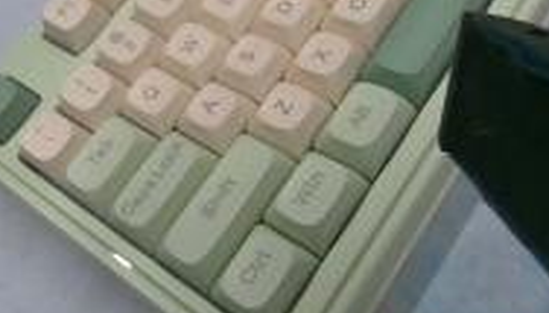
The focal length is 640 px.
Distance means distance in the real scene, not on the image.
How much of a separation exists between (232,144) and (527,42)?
3.75 inches

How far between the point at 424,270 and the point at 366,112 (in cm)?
4.4

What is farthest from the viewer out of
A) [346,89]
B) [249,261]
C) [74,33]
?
[74,33]

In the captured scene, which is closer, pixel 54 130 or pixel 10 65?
pixel 54 130

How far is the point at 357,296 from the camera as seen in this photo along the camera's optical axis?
0.522 ft

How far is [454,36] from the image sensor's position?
0.575 feet

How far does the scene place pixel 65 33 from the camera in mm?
197

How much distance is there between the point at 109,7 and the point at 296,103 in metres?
0.077

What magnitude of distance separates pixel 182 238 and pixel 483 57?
9.0 centimetres

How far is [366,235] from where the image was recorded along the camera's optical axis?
0.528 ft

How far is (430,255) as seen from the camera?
0.177 m

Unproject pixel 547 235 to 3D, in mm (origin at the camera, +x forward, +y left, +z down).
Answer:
(91, -35, 10)

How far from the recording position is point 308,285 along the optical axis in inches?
6.30

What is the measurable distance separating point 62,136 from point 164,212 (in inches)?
1.60

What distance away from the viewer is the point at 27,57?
20.5 centimetres

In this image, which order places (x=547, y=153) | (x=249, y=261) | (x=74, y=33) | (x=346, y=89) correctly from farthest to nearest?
1. (x=74, y=33)
2. (x=346, y=89)
3. (x=249, y=261)
4. (x=547, y=153)

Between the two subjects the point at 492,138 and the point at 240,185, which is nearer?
the point at 492,138

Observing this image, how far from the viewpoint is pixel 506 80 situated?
0.094 meters

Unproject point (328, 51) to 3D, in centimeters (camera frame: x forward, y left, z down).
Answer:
(17.7, -1.4, -2.9)

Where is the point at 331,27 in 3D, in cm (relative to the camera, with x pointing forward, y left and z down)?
(18.4, -1.6, -3.7)

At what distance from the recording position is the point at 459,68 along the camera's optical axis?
10.3 cm

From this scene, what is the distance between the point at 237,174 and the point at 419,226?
0.048 m

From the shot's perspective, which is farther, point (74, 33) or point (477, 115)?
point (74, 33)
